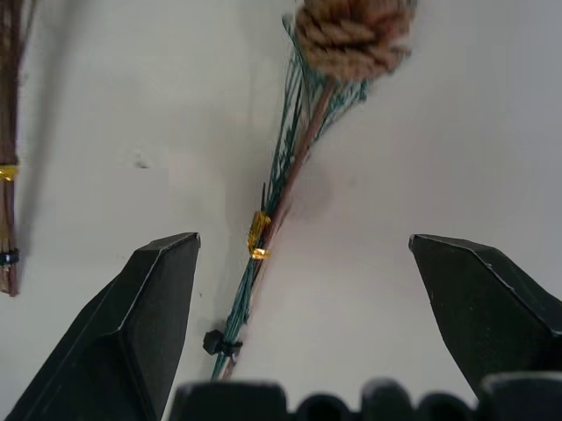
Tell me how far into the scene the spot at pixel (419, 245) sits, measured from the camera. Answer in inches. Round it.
That's 4 inches.
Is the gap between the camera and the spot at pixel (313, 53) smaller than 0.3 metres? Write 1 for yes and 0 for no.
1
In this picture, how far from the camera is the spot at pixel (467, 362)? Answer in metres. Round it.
Depth: 0.08 metres.
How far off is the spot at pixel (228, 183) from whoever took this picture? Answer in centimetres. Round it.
15 centimetres, roughly.
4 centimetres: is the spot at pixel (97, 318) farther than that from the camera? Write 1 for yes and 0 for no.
1
